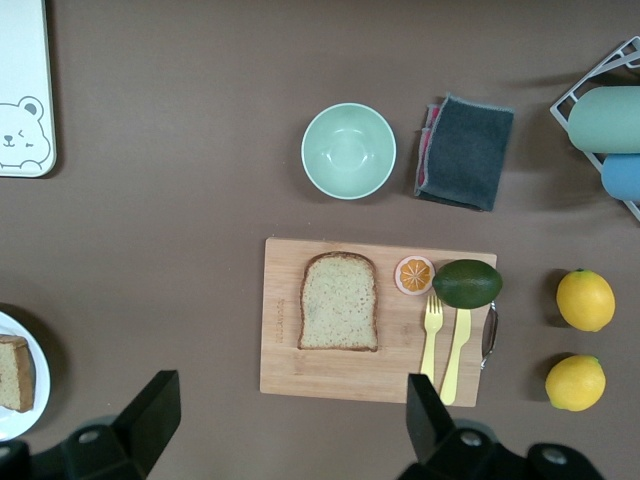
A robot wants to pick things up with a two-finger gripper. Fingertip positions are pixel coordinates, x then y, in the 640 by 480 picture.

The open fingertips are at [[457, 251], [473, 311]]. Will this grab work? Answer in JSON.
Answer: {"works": true}

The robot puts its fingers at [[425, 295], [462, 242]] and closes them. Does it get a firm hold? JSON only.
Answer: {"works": false, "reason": "slips"}

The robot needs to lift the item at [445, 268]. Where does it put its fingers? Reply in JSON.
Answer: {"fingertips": [[453, 310], [479, 254]]}

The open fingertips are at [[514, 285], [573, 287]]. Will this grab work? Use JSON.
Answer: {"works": false, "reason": "finger_hits_object"}

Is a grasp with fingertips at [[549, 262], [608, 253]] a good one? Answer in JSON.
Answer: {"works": false, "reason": "misses"}

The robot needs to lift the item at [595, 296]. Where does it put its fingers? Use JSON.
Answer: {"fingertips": [[567, 328], [598, 271]]}

